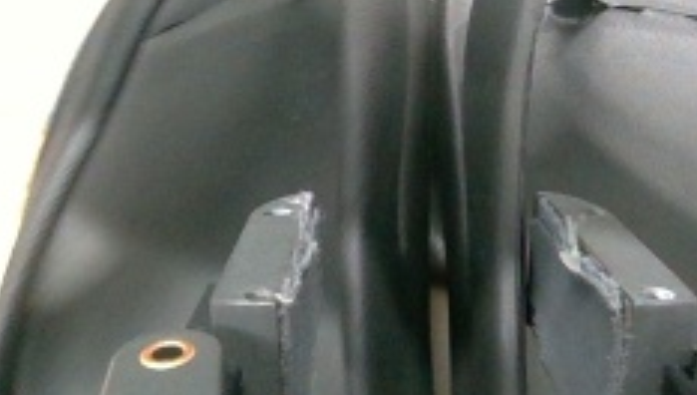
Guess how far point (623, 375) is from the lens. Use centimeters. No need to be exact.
Around 7cm.
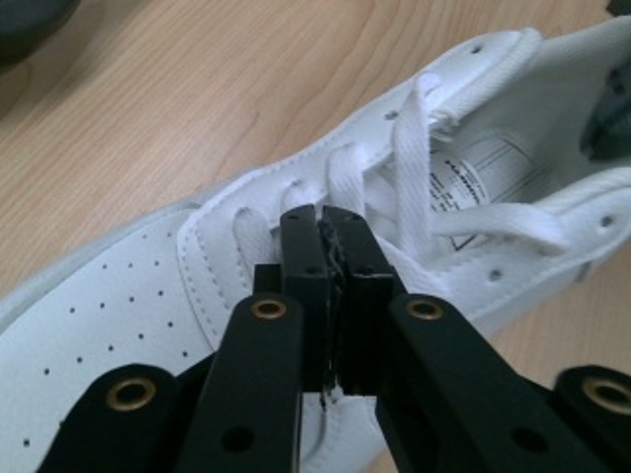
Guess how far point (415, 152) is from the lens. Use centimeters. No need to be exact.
Around 11cm.
